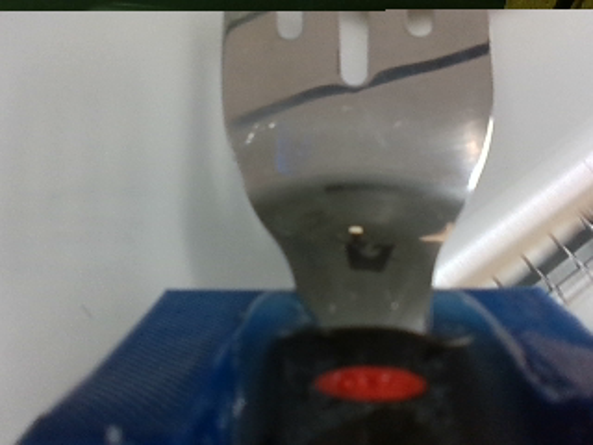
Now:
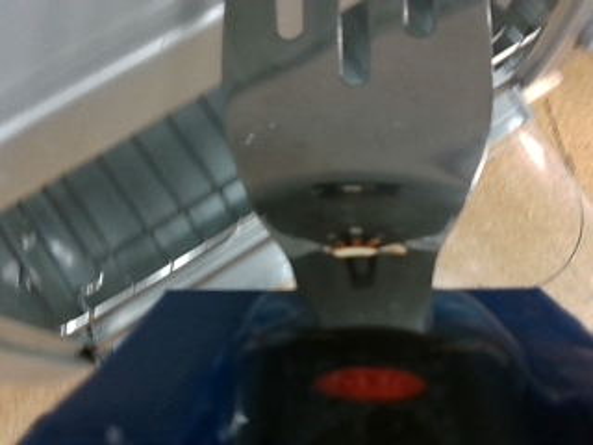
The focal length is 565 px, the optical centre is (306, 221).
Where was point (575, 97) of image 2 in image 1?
out of view
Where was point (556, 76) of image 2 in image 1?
out of view
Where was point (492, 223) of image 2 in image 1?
out of view
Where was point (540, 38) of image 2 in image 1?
out of view
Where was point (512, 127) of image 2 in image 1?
out of view
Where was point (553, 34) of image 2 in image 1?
out of view
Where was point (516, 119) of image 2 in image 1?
out of view
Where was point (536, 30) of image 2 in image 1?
out of view
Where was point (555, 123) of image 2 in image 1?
out of view
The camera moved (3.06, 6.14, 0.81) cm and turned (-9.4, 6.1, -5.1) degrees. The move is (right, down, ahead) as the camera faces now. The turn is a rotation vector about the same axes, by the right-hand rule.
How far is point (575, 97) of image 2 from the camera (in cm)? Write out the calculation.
In image 1: out of view, so can't triangulate
Depth ≈ 41.9 cm
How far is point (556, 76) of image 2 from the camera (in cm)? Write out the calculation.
In image 1: out of view, so can't triangulate
Depth ≈ 34.9 cm
